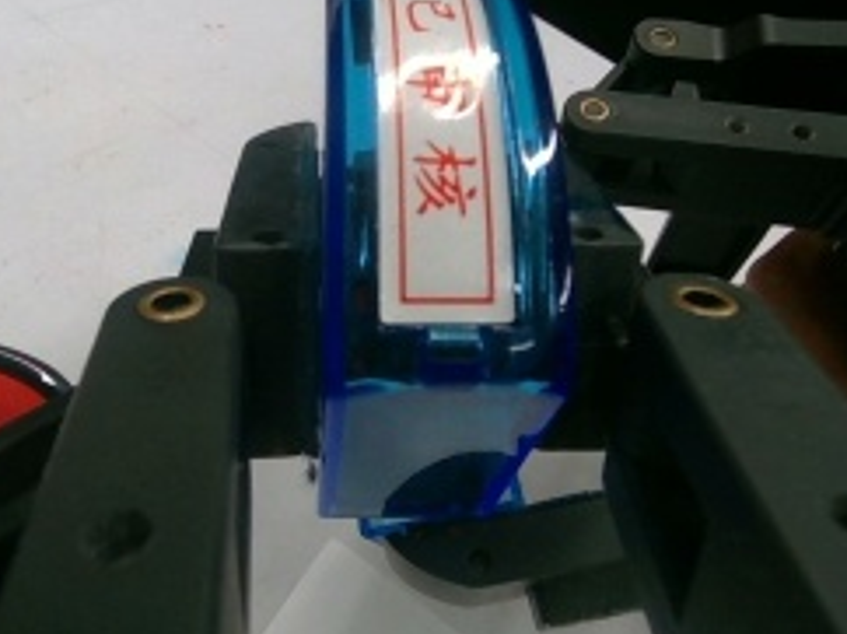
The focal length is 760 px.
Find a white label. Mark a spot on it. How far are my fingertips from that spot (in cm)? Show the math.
Where the fingertips would meet: pixel (391, 206), depth: about 10.8 cm
White label: pixel (442, 145), depth: about 8.2 cm
Forward = object depth - fingertip depth = 8.2 - 10.8 = -2.6 cm
Right of the fingertips: about 0.4 cm
Down from the fingertips: about -0.5 cm
Straight-line distance = sqrt(forward^2 + right^2 + down^2) = sqrt((-2.6)^2 + 0.4^2 + (-0.5)^2) = 2.7 cm
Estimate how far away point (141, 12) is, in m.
0.305
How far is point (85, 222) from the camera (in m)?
0.216
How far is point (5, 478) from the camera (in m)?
0.069
